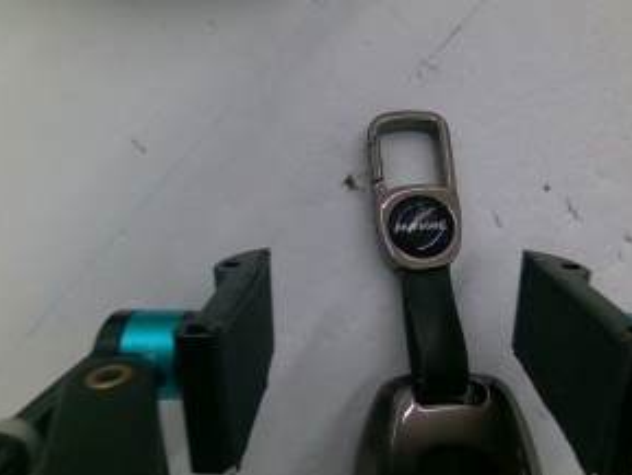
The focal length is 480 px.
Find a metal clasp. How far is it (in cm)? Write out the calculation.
Location: (418, 219)
Edges: (375, 193), (454, 185)
Apparent size = sqrt((454 - 375)**2 + (193 - 185)**2) = 79 px
Real size ~ 2.0 cm
Distance = focal length * real size / apparent size = 480 * 2.0 / 79 = 12.2 cm
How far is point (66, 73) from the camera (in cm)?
12.7
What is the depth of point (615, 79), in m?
0.134
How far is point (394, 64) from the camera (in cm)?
13.2
